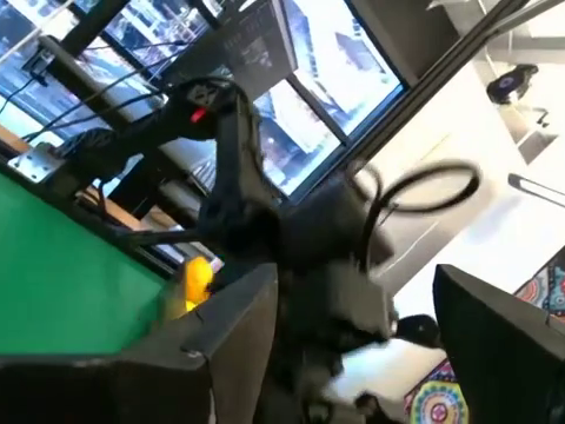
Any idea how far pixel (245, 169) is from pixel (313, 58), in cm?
353.0 centimeters

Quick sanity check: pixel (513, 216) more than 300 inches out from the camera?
no

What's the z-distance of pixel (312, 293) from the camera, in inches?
8.8 inches

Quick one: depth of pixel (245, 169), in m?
0.377 meters

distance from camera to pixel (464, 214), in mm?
3485 millimeters

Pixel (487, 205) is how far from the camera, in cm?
346.4 centimeters

